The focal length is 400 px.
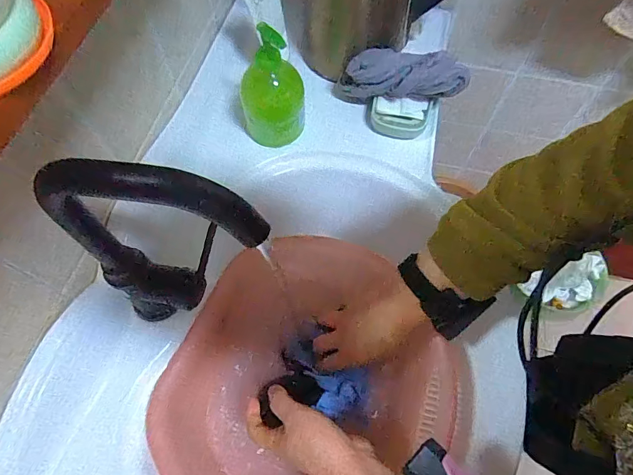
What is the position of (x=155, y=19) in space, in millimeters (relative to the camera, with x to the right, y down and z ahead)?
(-186, -251, 455)

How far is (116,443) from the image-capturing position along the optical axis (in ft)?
1.350

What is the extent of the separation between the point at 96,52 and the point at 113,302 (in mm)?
260

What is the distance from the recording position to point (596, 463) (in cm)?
38.0

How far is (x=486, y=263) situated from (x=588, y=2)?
56.3 cm

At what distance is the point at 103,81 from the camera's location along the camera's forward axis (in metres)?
0.394

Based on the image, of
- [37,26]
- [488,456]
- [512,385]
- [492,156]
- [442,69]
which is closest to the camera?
[37,26]

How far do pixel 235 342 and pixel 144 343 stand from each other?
0.395 feet

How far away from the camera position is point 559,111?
2.536 ft

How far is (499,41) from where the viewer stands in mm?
693

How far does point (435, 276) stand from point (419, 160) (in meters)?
0.233

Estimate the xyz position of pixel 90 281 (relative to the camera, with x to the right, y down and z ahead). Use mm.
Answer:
(-250, 48, 438)

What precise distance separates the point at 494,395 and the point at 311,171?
1.192 ft

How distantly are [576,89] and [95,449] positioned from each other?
0.926 meters

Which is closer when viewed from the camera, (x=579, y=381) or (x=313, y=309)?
(x=579, y=381)

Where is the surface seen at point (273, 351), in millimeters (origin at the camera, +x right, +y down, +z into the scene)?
(-58, 154, 535)

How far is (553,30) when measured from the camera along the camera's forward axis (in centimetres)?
66.9

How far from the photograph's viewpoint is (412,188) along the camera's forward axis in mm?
544

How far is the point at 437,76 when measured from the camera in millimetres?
521

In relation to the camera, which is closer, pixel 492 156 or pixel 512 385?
pixel 512 385

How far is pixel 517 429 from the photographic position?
41.9 centimetres

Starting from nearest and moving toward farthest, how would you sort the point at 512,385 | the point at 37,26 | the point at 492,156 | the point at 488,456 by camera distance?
the point at 37,26, the point at 488,456, the point at 512,385, the point at 492,156

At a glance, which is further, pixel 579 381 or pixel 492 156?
pixel 492 156
